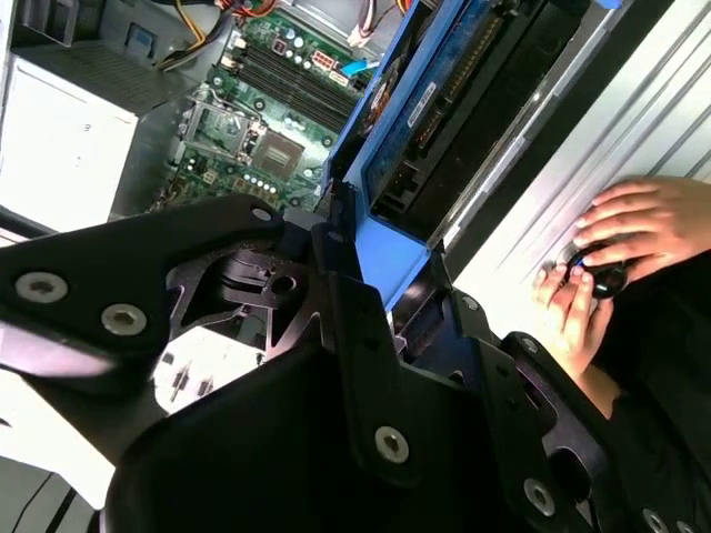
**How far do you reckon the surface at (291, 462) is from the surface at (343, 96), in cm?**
Roughly 40.6 cm in a straight line.

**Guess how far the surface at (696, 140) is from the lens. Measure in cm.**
That's 46.7 cm.

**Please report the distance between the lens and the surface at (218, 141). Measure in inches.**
Looks like 17.5 in.

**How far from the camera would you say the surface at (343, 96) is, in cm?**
That's 42.1 cm.

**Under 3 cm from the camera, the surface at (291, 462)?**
no

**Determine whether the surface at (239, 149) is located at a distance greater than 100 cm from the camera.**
no

